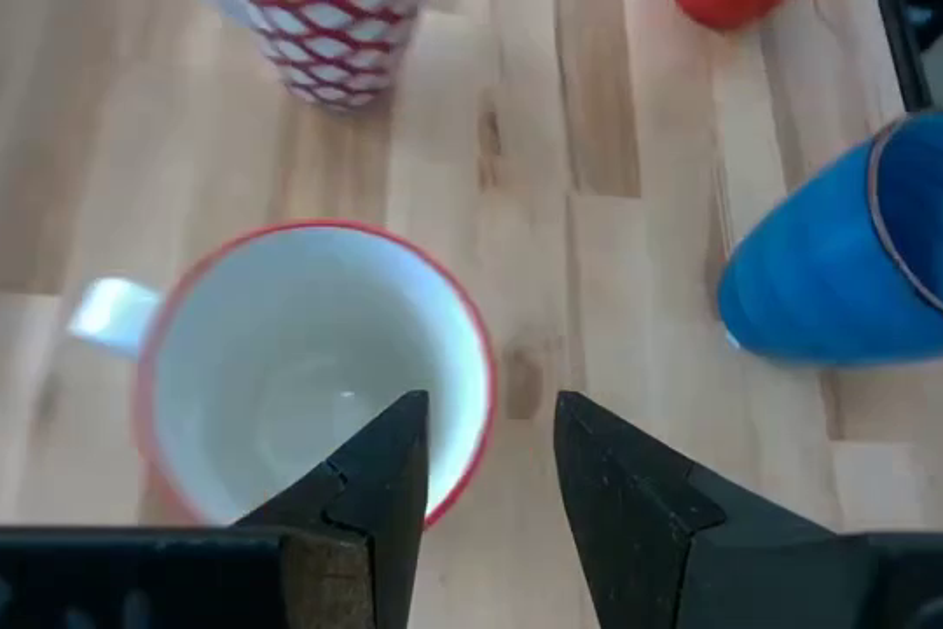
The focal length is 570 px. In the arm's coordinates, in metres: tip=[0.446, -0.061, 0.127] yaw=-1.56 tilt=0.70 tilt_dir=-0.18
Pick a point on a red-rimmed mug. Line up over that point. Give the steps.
Red-rimmed mug: at (315, 322)
Spot straight below the gripper: (470, 439)
Error right in the image: about -0.042 m
Error up in the image: about 0.036 m
Image right, in the arm's axes = (cos(yaw), sin(yaw)) = (cos(-1.56), sin(-1.56)) = (0.011, -1.000)
Image up, in the arm's axes = (-sin(yaw), cos(yaw)) = (1.000, 0.011)
Move = error right * image right + error up * image up = -0.042 * (0.011, -1.000) + 0.036 * (1.000, 0.011) = (0.036, 0.042) m
Target = tip + move = (0.446, -0.061) + (0.036, 0.042) = (0.482, -0.019) m
Distance to move = sqrt(0.036^2 + 0.042^2) = 0.055 m
Already lined up (within 0.02 m)? 0.055 >= 0.02, so no
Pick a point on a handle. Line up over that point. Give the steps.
Handle: at (114, 315)
Spot straight below the gripper: (470, 439)
Error right in the image: about -0.090 m
Error up in the image: about 0.030 m
Image right, in the arm's axes = (cos(yaw), sin(yaw)) = (cos(-1.56), sin(-1.56)) = (0.011, -1.000)
Image up, in the arm's axes = (-sin(yaw), cos(yaw)) = (1.000, 0.011)
Move = error right * image right + error up * image up = -0.090 * (0.011, -1.000) + 0.030 * (1.000, 0.011) = (0.029, 0.090) m
Target = tip + move = (0.446, -0.061) + (0.029, 0.090) = (0.475, 0.029) m
Distance to move = sqrt(0.029^2 + 0.090^2) = 0.095 m
Already lined up (within 0.02 m)? 0.095 >= 0.02, so no
